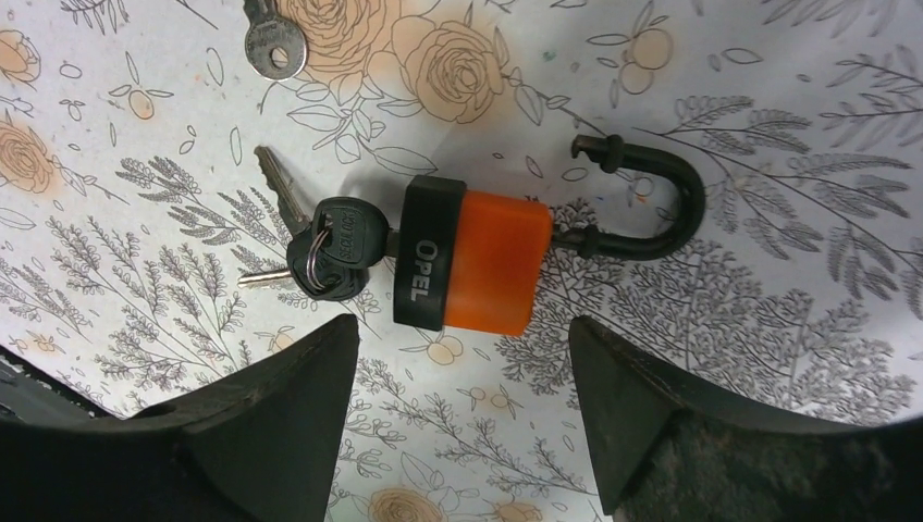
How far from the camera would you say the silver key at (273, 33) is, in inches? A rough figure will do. 5
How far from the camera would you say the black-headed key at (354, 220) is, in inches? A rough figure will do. 6
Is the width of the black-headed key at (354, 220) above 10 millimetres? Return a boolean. True
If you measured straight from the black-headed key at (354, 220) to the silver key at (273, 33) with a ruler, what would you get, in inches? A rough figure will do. 2
